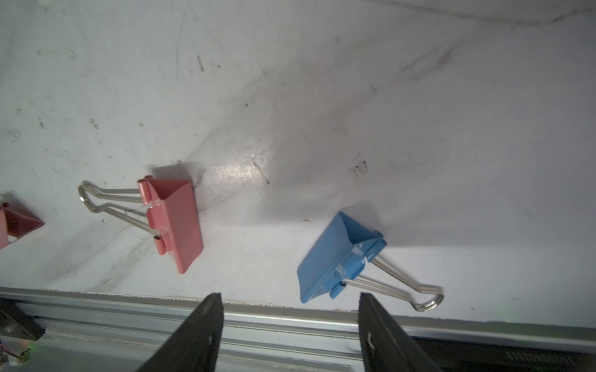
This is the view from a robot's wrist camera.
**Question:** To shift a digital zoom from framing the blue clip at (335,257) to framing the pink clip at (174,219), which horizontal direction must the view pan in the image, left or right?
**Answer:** left

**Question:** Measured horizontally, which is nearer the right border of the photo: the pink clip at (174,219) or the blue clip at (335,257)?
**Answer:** the blue clip

